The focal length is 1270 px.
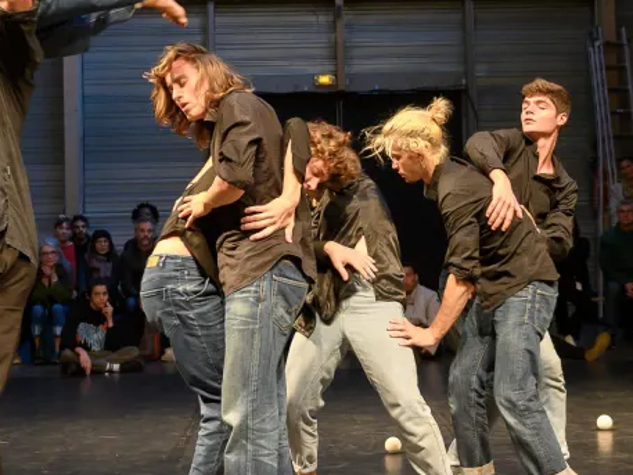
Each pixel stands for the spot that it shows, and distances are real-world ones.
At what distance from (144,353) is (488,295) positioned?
24.5 feet

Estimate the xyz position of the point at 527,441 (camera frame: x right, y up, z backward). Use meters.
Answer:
(0.69, -0.67, -4.24)

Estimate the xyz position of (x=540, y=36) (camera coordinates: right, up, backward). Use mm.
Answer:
(2533, 2276, -14526)

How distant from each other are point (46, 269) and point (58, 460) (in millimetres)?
5465

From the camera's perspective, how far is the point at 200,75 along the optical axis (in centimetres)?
377

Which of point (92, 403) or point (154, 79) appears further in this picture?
point (92, 403)

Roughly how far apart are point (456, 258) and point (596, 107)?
1037 centimetres

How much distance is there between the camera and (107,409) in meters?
7.70

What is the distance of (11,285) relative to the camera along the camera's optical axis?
312 cm

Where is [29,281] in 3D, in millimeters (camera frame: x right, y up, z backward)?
(-727, -113, -3185)

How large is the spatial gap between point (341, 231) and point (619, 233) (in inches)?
323

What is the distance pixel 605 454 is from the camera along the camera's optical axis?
5678 mm

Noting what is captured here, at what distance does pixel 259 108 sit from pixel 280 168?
19 cm

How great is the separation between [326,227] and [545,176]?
0.98 m

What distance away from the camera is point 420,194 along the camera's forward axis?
1436 centimetres

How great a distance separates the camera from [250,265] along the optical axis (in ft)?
12.0

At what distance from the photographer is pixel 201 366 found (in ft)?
12.8

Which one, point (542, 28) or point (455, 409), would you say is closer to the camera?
point (455, 409)

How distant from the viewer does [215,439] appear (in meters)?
4.00

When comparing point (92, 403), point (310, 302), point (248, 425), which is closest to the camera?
point (248, 425)

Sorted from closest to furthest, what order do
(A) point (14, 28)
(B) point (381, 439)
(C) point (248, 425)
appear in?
(A) point (14, 28) < (C) point (248, 425) < (B) point (381, 439)

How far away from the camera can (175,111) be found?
3.91 metres

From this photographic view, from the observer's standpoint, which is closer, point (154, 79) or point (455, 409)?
point (154, 79)
